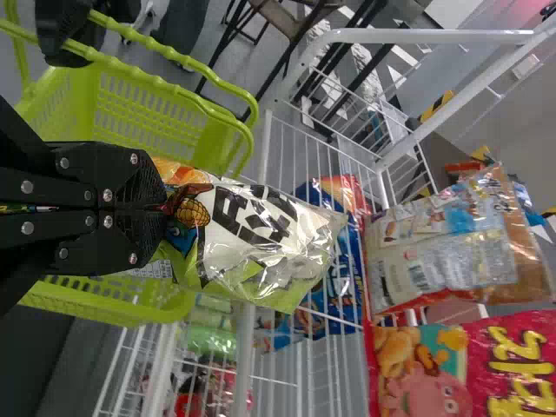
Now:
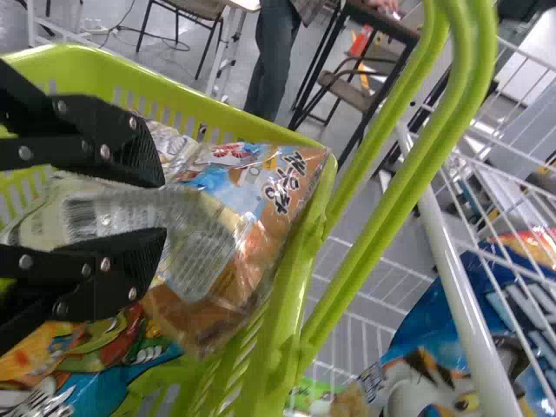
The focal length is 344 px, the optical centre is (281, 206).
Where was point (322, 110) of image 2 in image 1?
[253, 29]
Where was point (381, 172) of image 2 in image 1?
[303, 98]
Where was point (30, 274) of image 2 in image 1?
on the gripper
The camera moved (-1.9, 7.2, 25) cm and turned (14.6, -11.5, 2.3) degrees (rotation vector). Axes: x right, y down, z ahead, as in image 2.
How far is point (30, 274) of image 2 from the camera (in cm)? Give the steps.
Same point in image 1: it moves with the camera, so can't triangulate
Depth by eye: about 9.6 cm
